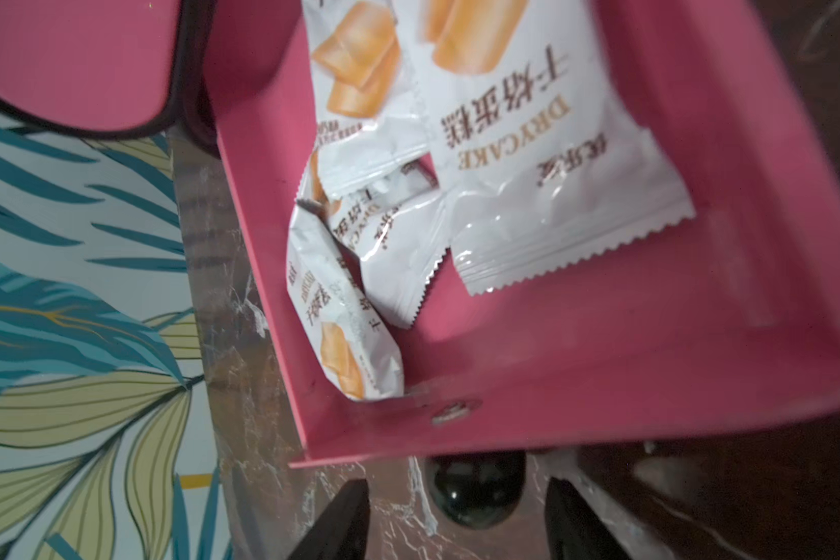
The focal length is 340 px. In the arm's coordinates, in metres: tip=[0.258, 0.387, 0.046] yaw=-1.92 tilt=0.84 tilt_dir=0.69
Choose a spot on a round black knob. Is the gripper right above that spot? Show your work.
Round black knob: pixel (474, 492)
Spot straight below the gripper: (456, 497)
Offset right in the picture ≈ 0.008 m
Offset up in the picture ≈ 0.005 m
Picture right, in the arm's axes = (cos(yaw), sin(yaw)) = (cos(-1.92), sin(-1.92)) = (-0.342, -0.940)
Picture up, in the arm's axes = (-sin(yaw), cos(yaw)) = (0.940, -0.342)
Move = offset right * picture right + offset up * picture up = 0.008 * (-0.342, -0.940) + 0.005 * (0.940, -0.342) = (0.002, -0.009) m
New position = tip + move = (0.258, 0.387) + (0.002, -0.009) = (0.260, 0.378) m
Length of the move = sqrt(0.002^2 + (-0.009)^2) = 0.009 m
Lined up (within 0.02 m)? 0.009 < 0.02, so yes
